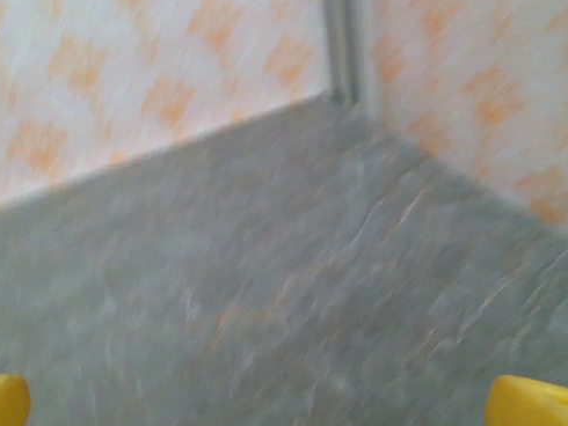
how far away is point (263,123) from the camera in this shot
About 487 millimeters.
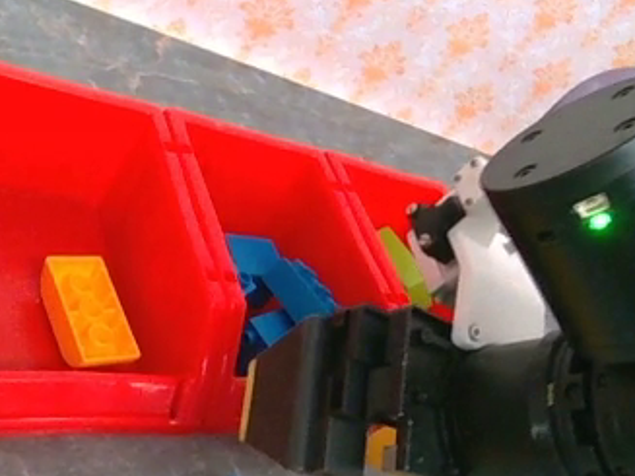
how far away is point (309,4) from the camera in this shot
About 722 millimeters.
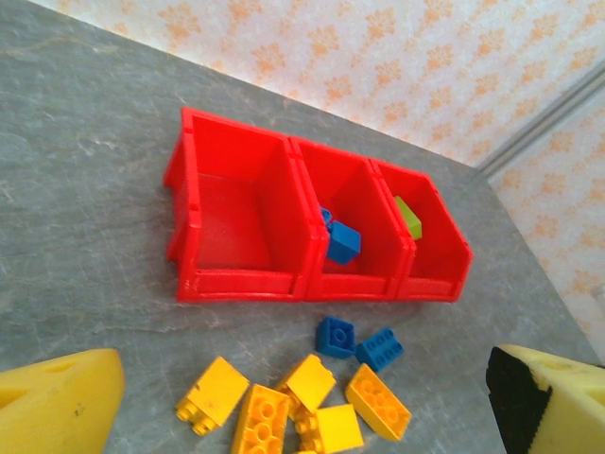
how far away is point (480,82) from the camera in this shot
About 732 millimeters.
